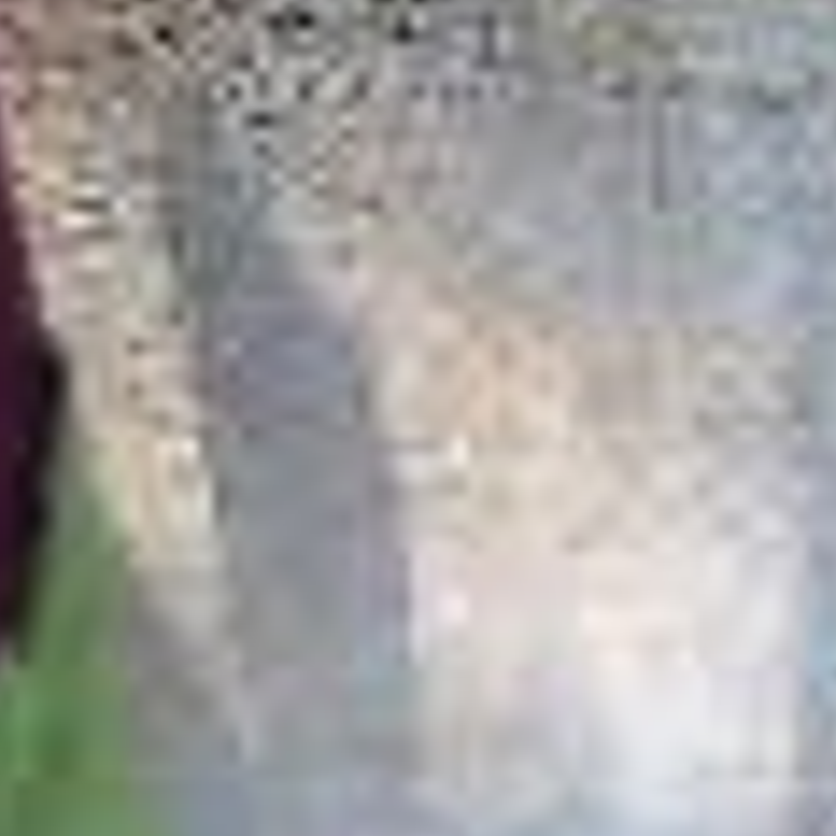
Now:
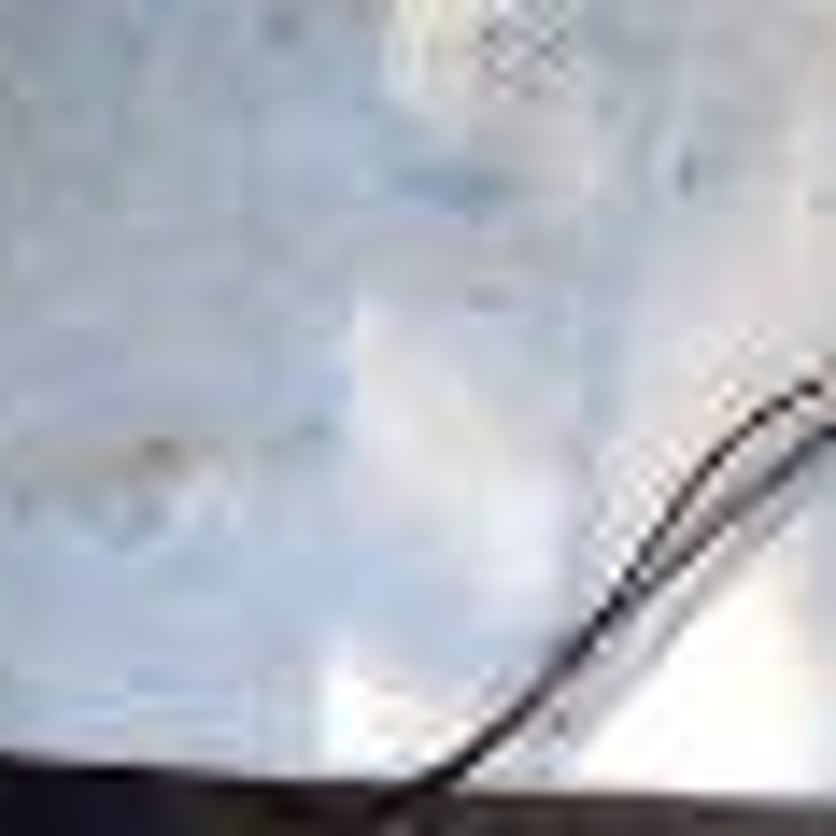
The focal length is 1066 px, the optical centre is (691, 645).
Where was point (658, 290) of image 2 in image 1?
out of view
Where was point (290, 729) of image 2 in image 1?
out of view
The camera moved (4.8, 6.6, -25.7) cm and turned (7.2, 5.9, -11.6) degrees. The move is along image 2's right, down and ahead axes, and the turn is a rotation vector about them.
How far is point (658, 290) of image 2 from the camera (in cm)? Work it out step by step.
Same point in image 1: out of view, so can't triangulate
Estimated depth ≈ 37.7 cm
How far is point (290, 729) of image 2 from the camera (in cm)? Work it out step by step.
Same point in image 1: out of view, so can't triangulate
Estimated depth ≈ 41.3 cm
